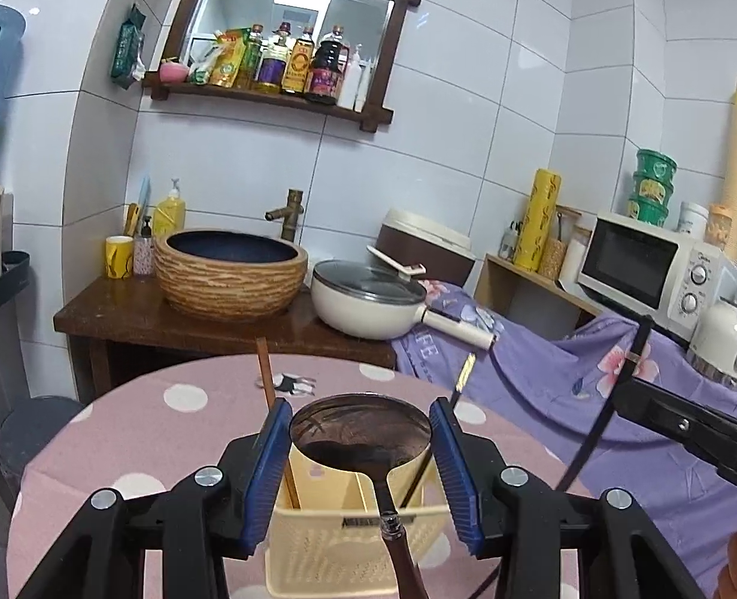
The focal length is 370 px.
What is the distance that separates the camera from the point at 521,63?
112.2 cm

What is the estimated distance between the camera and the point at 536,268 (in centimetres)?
121.1

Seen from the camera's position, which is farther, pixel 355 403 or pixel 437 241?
pixel 437 241

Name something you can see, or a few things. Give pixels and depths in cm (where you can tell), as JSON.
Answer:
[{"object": "purple flowered cloth", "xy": [569, 374], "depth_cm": 81.7}, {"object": "white pot", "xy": [366, 302], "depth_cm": 79.4}, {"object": "woven basin", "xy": [234, 278], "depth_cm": 70.9}, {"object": "microwave", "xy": [653, 266], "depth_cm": 76.9}, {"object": "pink dotted tablecloth", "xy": [132, 445], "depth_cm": 37.2}, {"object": "brown chopstick", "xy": [270, 386]}]

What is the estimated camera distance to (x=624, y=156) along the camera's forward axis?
945 mm

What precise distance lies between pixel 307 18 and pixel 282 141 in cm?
43.6

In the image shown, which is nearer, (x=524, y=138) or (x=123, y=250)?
(x=123, y=250)

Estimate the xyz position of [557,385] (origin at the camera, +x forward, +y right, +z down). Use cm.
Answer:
(79.2, 45.7, 20.4)

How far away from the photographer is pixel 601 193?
1.05 m

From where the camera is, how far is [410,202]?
3.981 feet

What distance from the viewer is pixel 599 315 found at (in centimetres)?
83.9

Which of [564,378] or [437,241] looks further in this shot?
[437,241]

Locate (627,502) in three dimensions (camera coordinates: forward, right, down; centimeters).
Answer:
(5.8, 5.9, 4.5)

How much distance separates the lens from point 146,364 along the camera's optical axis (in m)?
0.77

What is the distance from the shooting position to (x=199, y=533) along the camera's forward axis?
5.6 centimetres

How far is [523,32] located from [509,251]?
0.91 metres

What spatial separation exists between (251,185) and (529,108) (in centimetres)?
107.0

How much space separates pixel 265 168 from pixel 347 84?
35.4 cm
